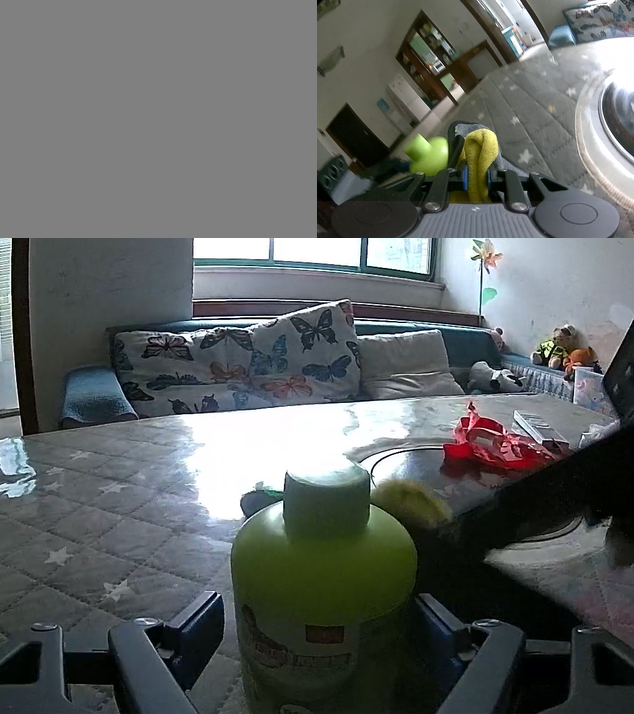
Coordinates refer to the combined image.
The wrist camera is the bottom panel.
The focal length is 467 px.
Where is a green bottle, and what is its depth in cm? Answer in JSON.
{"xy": [322, 599], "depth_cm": 11.4}
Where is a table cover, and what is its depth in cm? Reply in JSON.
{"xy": [22, 523], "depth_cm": 32.4}
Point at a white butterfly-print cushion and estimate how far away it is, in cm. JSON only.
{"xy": [234, 368], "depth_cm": 178.5}
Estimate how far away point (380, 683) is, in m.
0.13
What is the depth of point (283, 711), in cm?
12.8
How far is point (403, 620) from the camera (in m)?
0.13
